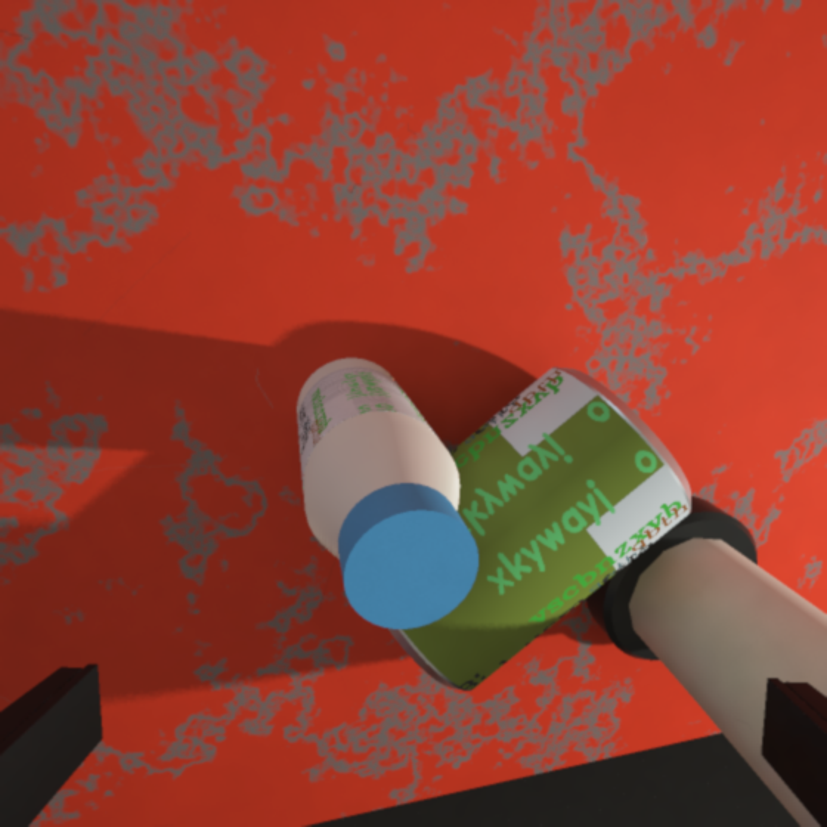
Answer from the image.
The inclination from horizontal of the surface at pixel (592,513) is 17 deg.
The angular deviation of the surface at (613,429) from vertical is 47 deg.
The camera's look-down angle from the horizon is 67 deg.
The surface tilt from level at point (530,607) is 3 deg.
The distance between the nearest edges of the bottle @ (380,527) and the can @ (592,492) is 8 mm.
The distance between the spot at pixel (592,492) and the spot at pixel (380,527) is 90 mm.
